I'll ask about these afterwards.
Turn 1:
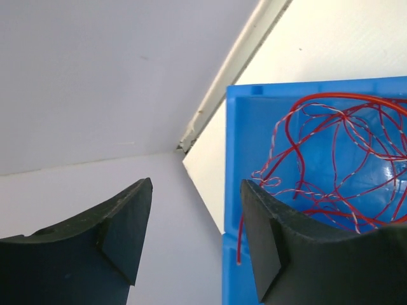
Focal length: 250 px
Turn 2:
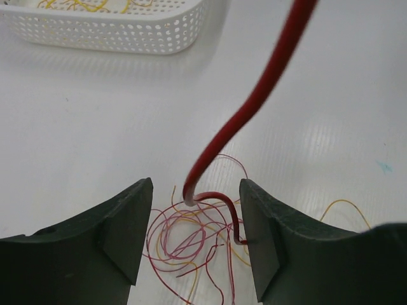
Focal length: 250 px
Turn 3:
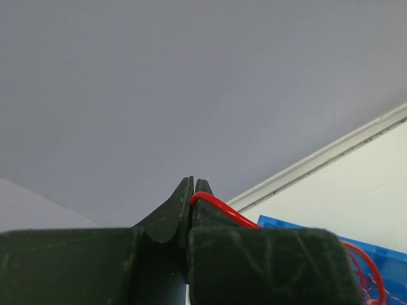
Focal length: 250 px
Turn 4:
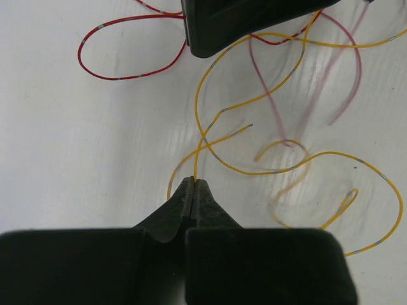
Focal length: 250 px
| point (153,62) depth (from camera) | 17.2 cm |
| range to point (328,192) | 17.6 cm |
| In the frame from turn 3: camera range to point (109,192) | 43.9 cm |
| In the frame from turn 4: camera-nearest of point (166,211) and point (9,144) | point (166,211) |
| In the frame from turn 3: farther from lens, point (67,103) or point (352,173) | point (352,173) |
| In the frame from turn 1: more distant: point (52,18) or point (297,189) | point (297,189) |
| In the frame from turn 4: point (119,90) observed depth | 17.6 cm |
